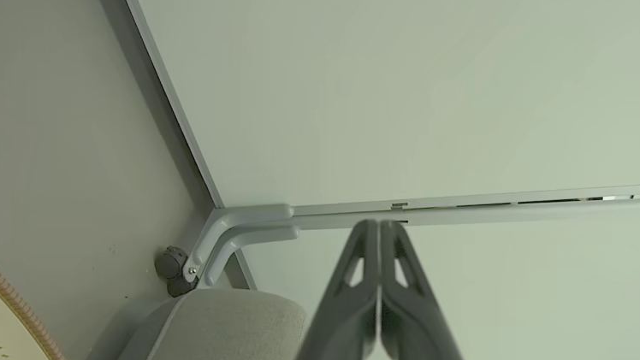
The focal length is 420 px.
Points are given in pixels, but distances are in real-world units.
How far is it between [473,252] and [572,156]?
315 millimetres

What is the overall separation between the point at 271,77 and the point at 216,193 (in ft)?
1.035

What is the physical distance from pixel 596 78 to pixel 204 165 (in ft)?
2.554

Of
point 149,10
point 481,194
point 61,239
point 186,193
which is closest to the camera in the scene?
point 61,239

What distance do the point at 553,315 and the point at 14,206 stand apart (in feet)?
3.902

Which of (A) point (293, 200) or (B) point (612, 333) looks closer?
(A) point (293, 200)

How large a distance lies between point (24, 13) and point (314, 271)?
758 mm

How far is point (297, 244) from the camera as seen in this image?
3.386 ft

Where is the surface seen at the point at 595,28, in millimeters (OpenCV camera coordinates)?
(450, -251, 655)

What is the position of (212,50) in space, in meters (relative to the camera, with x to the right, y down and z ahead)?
(-0.186, -0.229, 0.781)

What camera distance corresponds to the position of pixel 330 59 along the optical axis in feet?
2.493

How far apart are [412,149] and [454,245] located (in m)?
0.285

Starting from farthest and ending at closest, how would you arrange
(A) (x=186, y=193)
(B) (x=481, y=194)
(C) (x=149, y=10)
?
1. (A) (x=186, y=193)
2. (B) (x=481, y=194)
3. (C) (x=149, y=10)

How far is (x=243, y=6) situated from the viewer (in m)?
0.729

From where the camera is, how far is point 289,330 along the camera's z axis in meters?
0.670

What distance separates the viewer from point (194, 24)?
759 mm

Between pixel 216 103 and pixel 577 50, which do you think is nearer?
pixel 577 50

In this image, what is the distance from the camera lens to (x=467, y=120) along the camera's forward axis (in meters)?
0.786

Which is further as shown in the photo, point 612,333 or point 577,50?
point 612,333

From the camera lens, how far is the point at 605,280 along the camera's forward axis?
96.6cm

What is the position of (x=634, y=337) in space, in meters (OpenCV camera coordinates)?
(0.901, 0.450, 1.074)

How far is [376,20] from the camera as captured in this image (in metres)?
0.710

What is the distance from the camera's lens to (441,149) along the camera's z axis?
82.9cm
